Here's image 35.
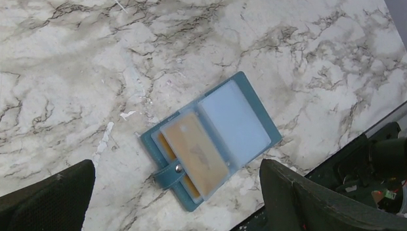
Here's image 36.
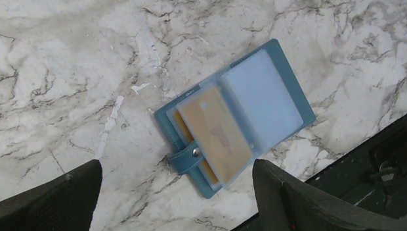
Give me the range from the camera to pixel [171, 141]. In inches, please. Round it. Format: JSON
{"estimate_in": 11}
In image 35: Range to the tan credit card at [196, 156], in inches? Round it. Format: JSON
{"estimate_in": 13}
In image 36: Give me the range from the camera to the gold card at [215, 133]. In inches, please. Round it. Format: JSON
{"estimate_in": 11}
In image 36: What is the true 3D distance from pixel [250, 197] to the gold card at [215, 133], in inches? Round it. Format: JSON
{"estimate_in": 4}
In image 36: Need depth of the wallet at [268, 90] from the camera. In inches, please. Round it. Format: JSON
{"estimate_in": 12}
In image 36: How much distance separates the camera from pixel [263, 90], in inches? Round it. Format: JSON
{"estimate_in": 12}
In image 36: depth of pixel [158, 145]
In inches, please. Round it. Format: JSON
{"estimate_in": 11}
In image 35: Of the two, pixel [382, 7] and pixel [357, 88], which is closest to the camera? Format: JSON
{"estimate": "pixel [357, 88]"}
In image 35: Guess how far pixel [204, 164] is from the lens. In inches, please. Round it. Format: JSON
{"estimate_in": 13}
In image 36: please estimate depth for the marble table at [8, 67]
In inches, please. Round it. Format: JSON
{"estimate_in": 9}
